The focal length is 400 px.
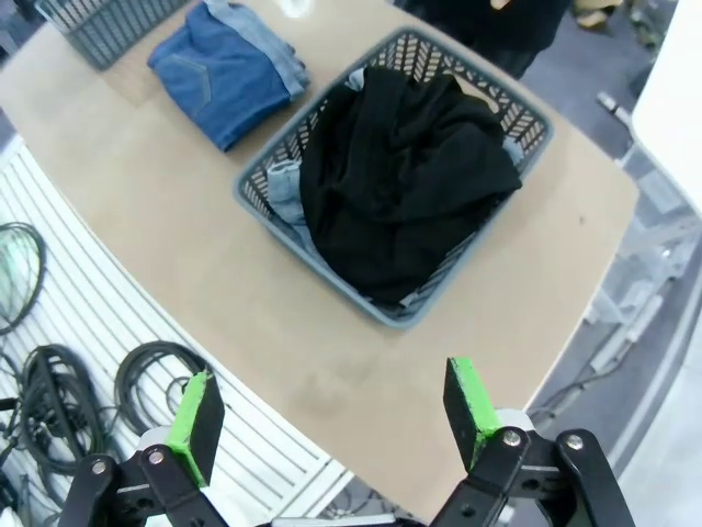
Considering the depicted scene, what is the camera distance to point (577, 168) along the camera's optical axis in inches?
20.59

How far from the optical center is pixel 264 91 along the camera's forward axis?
495 millimetres

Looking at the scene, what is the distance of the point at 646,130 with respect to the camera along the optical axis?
55.8 cm

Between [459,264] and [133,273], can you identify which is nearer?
[459,264]

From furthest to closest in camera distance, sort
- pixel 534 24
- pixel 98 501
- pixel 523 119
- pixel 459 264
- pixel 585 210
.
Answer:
pixel 534 24
pixel 585 210
pixel 523 119
pixel 459 264
pixel 98 501

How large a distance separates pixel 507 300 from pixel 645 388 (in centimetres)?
141.7

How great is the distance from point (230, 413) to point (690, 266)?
203.6cm

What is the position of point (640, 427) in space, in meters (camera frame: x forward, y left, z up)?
(1.251, -1.192, -0.644)

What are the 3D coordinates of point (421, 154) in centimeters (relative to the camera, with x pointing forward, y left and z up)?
(37.6, -6.9, 11.5)

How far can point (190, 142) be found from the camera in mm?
517

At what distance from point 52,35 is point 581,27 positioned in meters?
2.46

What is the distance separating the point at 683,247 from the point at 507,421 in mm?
1935

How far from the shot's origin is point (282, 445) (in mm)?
575

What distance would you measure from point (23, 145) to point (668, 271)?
225.3 cm

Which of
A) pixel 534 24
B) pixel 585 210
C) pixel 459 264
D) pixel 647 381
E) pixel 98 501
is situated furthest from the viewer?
pixel 647 381

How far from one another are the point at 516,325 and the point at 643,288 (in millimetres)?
1281

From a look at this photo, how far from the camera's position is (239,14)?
52.4 centimetres

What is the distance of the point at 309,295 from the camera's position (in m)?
0.48

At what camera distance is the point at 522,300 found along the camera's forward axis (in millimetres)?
482

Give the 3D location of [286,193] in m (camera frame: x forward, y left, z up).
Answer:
(0.424, 0.070, 0.084)

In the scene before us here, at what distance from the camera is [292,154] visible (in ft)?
1.40

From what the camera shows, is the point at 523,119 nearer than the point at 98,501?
No

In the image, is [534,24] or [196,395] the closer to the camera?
[196,395]
